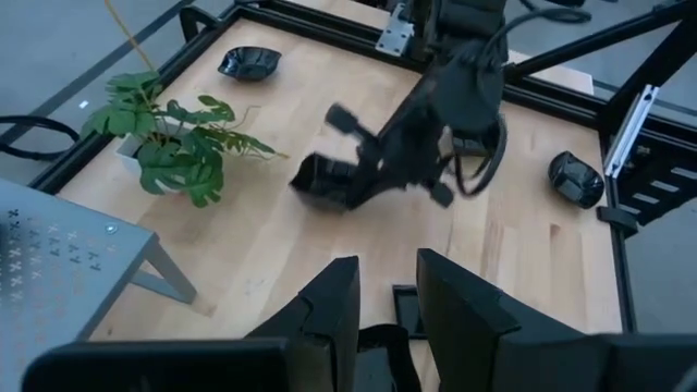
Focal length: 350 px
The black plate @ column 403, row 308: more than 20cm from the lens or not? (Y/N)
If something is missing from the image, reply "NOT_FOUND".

Y

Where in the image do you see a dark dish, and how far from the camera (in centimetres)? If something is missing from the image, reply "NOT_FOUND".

column 322, row 183, 44.6cm

